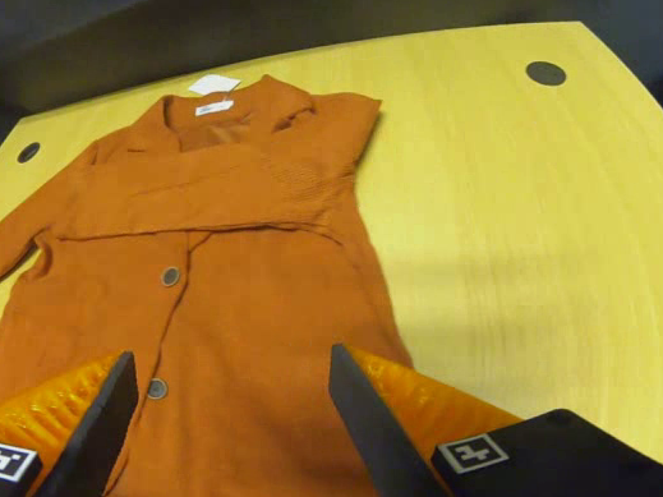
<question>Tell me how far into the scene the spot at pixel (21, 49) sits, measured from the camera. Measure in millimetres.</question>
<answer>466</answer>
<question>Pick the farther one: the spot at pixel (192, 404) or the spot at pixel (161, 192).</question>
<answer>spot at pixel (161, 192)</answer>
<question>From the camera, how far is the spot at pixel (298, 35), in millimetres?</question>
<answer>539</answer>
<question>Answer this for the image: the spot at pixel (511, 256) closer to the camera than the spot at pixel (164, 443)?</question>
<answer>no</answer>
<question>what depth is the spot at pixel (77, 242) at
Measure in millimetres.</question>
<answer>429</answer>
